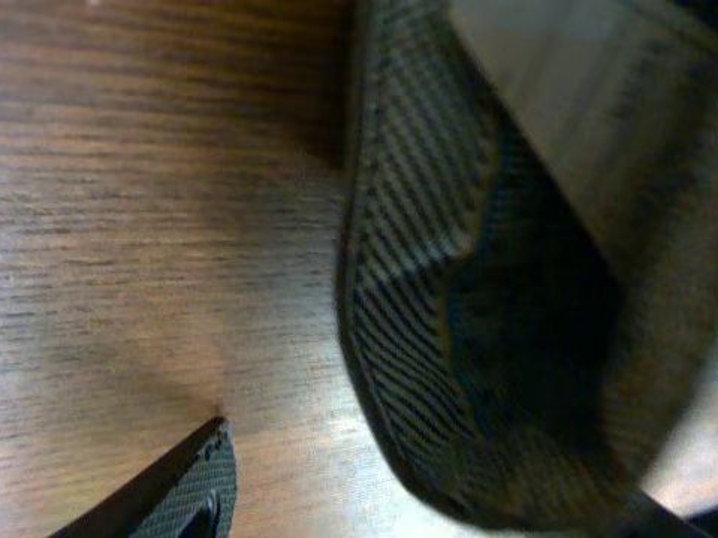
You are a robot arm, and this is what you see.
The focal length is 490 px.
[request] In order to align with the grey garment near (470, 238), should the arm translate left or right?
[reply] right
